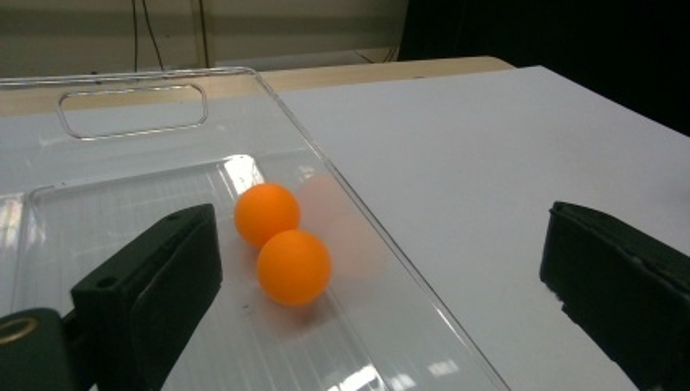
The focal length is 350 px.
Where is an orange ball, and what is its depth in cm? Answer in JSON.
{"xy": [293, 264], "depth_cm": 17.8}
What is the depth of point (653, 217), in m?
0.330
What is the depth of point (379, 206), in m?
0.282
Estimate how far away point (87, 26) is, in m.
1.142
